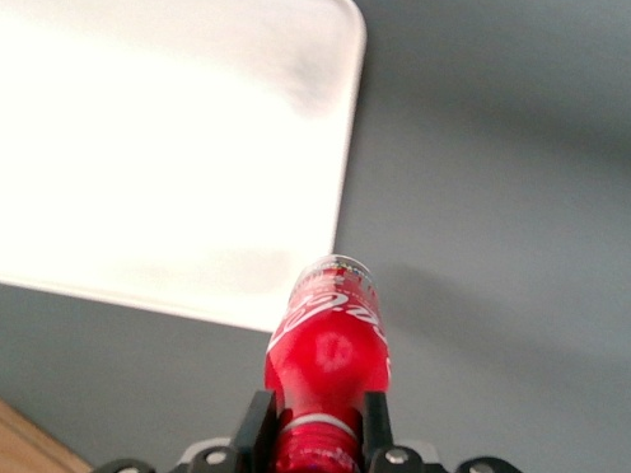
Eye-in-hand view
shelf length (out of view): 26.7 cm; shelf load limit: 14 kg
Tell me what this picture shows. A gripper with dark fingers is holding a red bottle with white lettering over a grey surface, next to a bright white item with a rounded corner.
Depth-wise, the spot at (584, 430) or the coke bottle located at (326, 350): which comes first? The coke bottle located at (326, 350)
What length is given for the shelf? 26.7 cm
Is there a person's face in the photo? No, there is no face in the photo.
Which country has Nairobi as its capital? Nairobi is the capital of Kenya.
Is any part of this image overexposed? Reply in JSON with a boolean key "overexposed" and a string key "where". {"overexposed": true, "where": "the pale surface at the upper left"}
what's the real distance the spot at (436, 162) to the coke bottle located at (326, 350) 235 millimetres
